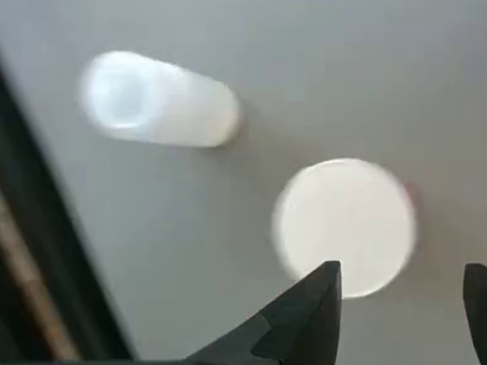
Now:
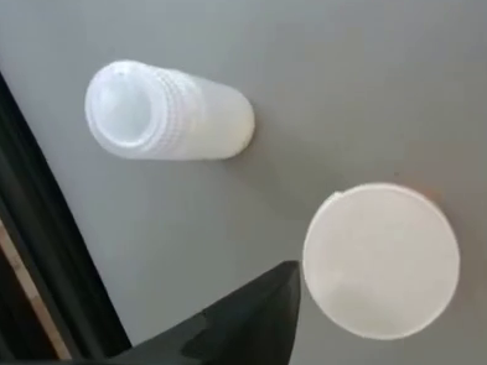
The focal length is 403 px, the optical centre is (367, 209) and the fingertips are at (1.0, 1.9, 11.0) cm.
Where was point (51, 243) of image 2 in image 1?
[48, 228]
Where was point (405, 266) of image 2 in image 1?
[365, 235]
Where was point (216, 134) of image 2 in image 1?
[205, 122]
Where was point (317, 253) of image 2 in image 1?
[290, 224]
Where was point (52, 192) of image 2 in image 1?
[51, 179]
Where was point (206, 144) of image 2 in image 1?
[196, 131]
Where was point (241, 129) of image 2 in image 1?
[228, 120]
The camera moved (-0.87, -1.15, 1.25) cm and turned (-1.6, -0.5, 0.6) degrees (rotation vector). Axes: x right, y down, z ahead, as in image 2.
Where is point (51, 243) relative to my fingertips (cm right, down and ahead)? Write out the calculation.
In image 1: (48, 228)
Lens distortion: small
Corrected for the turn = (48, 228) rotated by (1.6, 0.5, -0.6) degrees = (54, 220)
Disparity in y = 220 − 243 = -23 px
Pixels from centre = 220 − 209 = 11 px
Depth = (focal length × move down − pixels from centre × move ahead) / disparity = (403 × (-1.15) − 11 × 1.25) / (-23) = (-463.45 − 13.75) / (-23) = -477.2 / (-23) = 20.7 cm
Right of the camera ≈ -16.5 cm
Down from the camera ≈ 1.8 cm
Offset = (right, down, depth) − fingertips = (-16.5, 1.8, 20.7) − (1.0, 1.9, 11.0) = (-17.5, -0.1, 9.7) cm
Would closing now pinch that exact spot? no
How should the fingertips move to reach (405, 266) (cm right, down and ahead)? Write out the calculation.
In image 1: (365, 235)
Lens distortion: small
Corrected for the turn = (365, 235) rotated by (1.6, 0.5, -0.6) degrees = (369, 224)
Disparity in y = 224 − 266 = -42 px
Pixels from centre = 224 − 209 = 15 px
Depth = (focal length × move down − pixels from centre × move ahead) / disparity = (403 × (-1.15) − 15 × 1.25) / (-42) = (-463.45 − 18.75) / (-42) = -482.2 / (-42) = 11.5 cm
Right of the camera = (x − centre x) × depth / focal length = (405 − 367) × 11.5 / 403 = 1.1 cm
Down from the camera = (y − centre y) × depth / focal length = (266 − 209) × 11.5 / 403 = 1.6 cm
Offset = (right, down, depth) − fingertips = (1.1, 1.6, 11.5) − (1.0, 1.9, 11.0) = (0.1, -0.3, 0.5) cm
Would closing now pinch that exact spot? maybe
